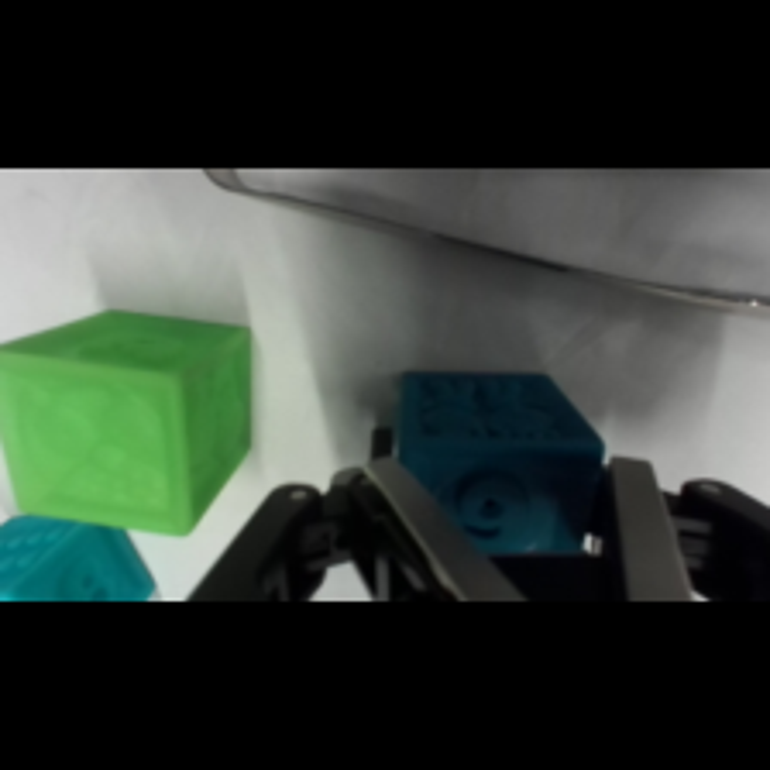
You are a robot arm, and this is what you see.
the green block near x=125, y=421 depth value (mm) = 117
